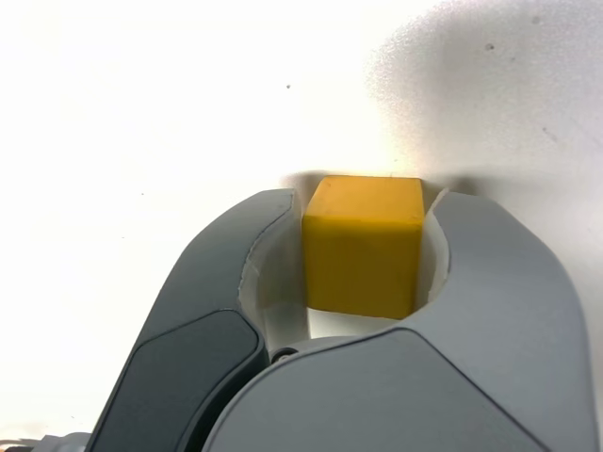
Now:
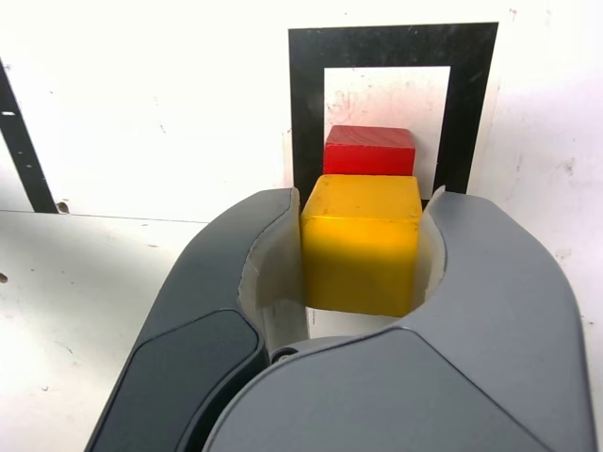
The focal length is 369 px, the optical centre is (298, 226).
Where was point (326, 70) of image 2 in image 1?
out of view
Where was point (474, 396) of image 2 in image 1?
on the gripper
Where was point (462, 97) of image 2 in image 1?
out of view
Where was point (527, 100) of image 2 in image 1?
out of view
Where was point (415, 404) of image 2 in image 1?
on the gripper
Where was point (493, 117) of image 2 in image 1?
out of view
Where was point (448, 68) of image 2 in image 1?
out of view
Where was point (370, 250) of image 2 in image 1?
moved
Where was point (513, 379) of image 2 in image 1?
on the gripper
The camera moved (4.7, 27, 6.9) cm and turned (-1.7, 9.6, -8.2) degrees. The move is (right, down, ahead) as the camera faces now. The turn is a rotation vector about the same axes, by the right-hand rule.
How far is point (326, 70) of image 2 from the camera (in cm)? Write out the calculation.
Same point in image 1: out of view, so can't triangulate
Estimated depth ~ 18.7 cm
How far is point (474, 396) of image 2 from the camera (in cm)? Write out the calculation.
Same point in image 1: it moves with the camera, so can't triangulate
Estimated depth ~ 5.2 cm
